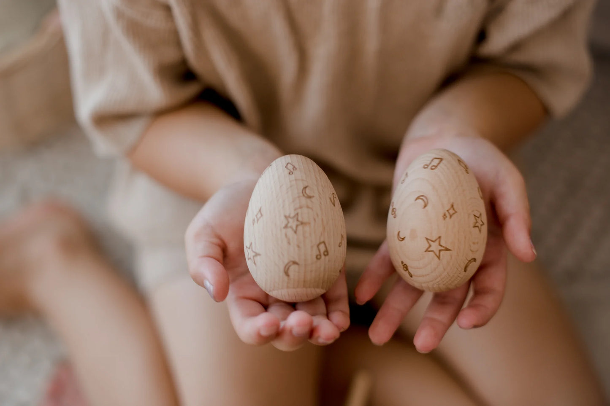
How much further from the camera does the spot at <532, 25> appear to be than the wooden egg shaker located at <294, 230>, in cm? 9.2
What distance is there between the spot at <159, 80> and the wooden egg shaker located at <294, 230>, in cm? 14.9
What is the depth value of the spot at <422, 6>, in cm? 47.2
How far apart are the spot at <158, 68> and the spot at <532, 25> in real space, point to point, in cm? 22.0
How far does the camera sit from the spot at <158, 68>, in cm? 47.7
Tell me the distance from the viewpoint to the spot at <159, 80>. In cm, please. 48.0
